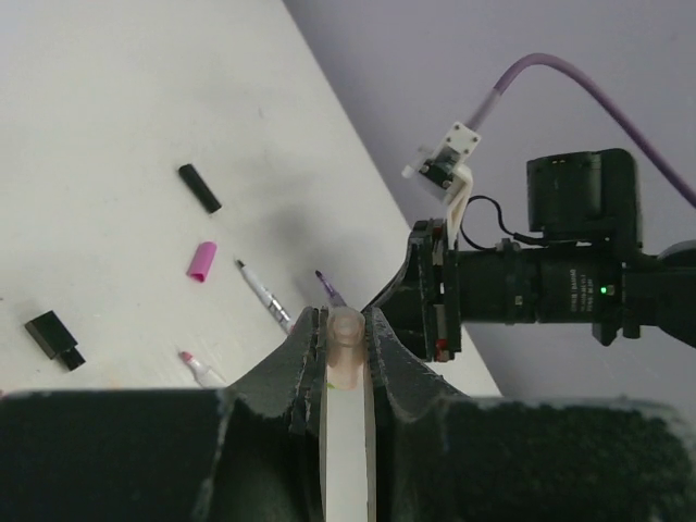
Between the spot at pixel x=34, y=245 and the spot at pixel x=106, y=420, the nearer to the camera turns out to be the spot at pixel x=106, y=420.
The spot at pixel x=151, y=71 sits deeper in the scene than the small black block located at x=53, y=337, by 0.131 m.
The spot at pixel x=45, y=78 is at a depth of 0.284 m.
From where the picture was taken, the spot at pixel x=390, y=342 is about 0.107 m away.
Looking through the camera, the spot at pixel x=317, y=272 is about 0.407 m away.
